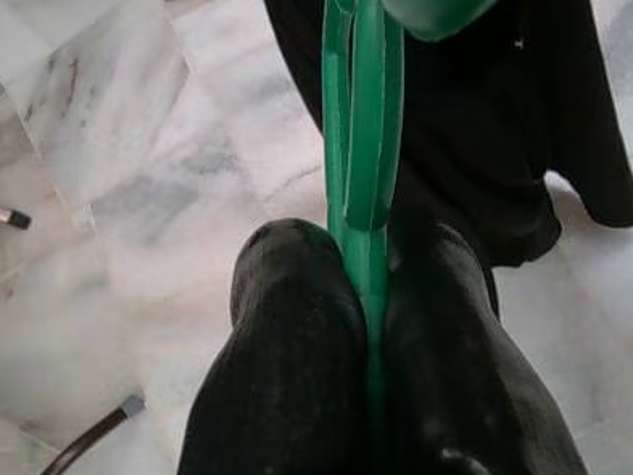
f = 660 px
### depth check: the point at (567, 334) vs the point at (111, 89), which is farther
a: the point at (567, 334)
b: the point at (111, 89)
b

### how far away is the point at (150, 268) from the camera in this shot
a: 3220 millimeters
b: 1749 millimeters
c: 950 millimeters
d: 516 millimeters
c

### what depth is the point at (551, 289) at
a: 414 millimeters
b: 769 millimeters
b

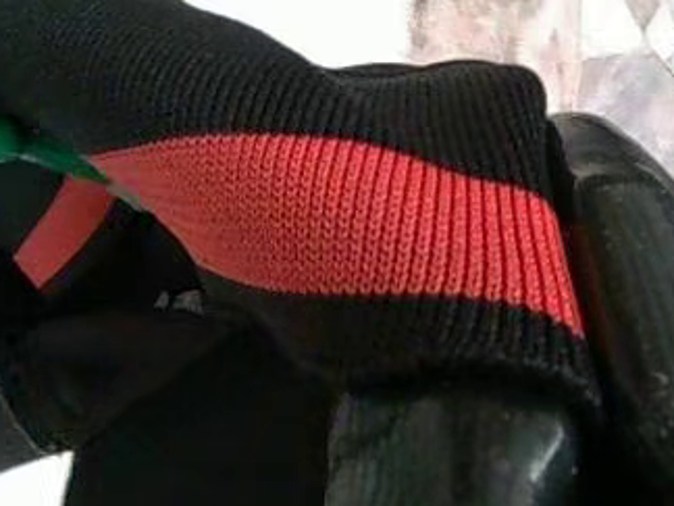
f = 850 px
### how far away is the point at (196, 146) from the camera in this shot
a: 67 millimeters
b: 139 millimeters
a

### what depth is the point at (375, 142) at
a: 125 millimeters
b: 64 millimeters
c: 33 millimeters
b

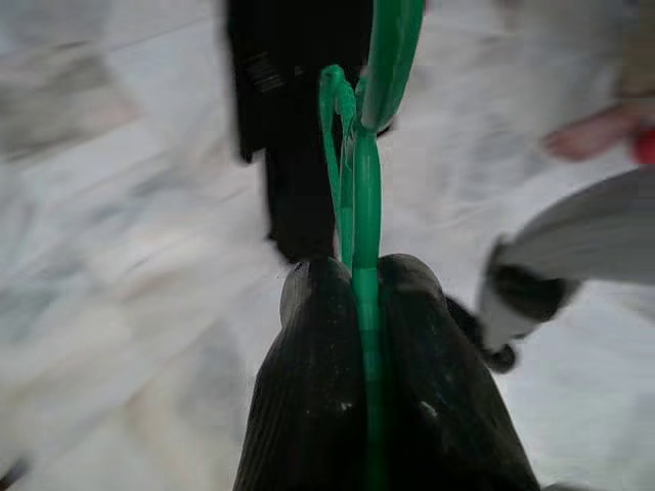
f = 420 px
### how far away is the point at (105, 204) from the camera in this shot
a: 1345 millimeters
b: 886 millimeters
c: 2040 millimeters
b

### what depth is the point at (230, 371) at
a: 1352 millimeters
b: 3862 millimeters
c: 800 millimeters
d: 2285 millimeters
c

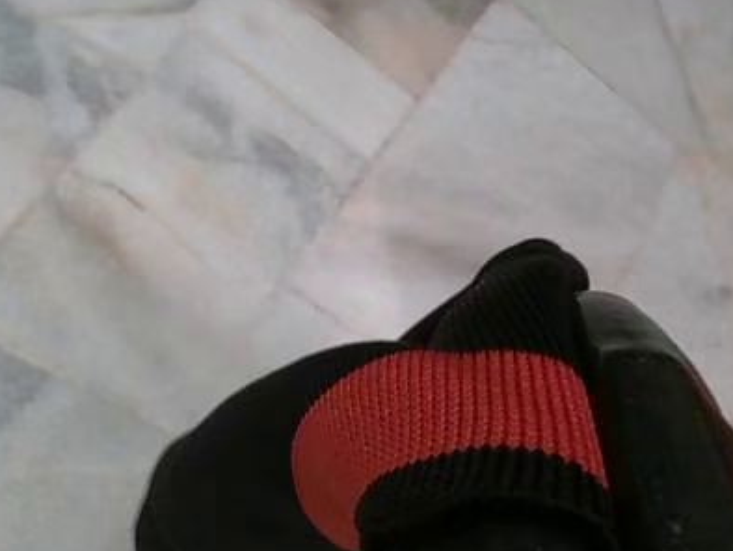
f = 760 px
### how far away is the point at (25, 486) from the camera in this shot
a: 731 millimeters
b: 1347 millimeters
a

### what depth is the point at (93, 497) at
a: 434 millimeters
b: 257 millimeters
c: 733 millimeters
c

